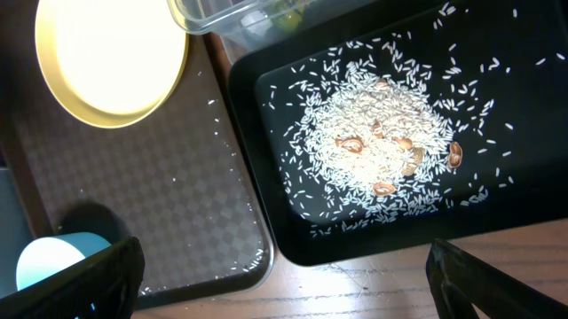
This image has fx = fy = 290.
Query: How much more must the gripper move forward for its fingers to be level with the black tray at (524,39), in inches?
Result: Something like 6.5 in.
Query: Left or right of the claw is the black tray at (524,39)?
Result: Right, as far as I can tell.
